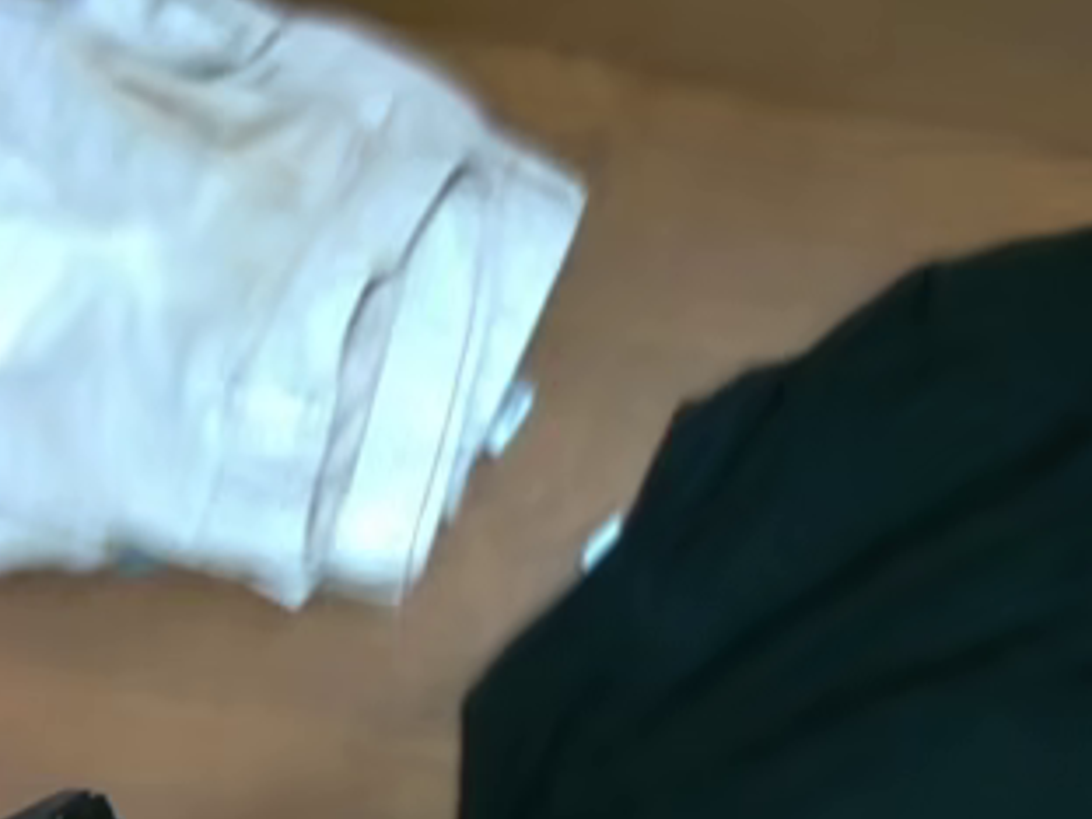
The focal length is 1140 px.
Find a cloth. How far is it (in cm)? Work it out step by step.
Pixel: (218, 295)
Endpoints: (57, 564), (333, 21)
Apparent size = sqrt((333 - 57)^2 + (564 - 21)^2) = 609 px
Real size ≈ 26.8 cm
Depth = focal length * real size / apparent size = 1140 * 26.8 / 609 = 50.2 cm
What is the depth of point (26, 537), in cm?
46.1
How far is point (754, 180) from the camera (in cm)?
61.7
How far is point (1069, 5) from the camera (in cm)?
53.1
